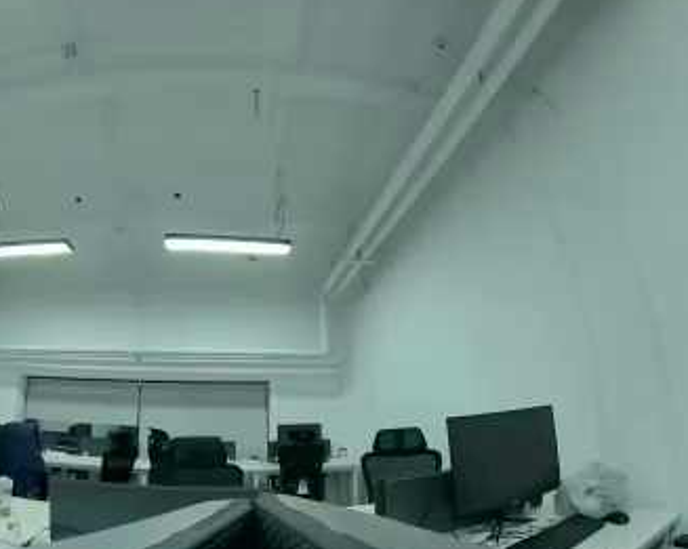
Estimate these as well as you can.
How far off is pixel (377, 388) from whoever took this picture?
A. 3.33 meters B. 7.24 meters
Answer: A
How far off is pixel (497, 335) from whoever took this picture?
A. 0.41 meters B. 1.97 meters C. 0.19 meters D. 0.90 meters
Answer: B
How far off is pixel (15, 322) from whoever took this picture?
A. 1.90 meters B. 2.75 meters C. 3.97 meters D. 1.32 meters
Answer: B
How far off is pixel (489, 436) from whoever took this picture?
A. 1.10 meters B. 0.66 meters
Answer: A
How far off is pixel (26, 312) from whoever took this picture?
A. 2.86 meters B. 11.47 meters C. 7.22 meters D. 4.54 meters
Answer: A
How far off is pixel (91, 314) from whoever took this picture?
A. 8.46 meters B. 3.21 meters C. 13.73 meters D. 5.21 meters
Answer: B
Could you estimate how far pixel (268, 123) is from the camera?
A. 2.44 meters B. 1.12 meters C. 11.59 meters D. 5.32 meters
Answer: A
What's the distance between pixel (268, 123) and pixel (15, 322)?
A. 4.09 meters B. 16.40 meters C. 8.19 meters
Answer: A
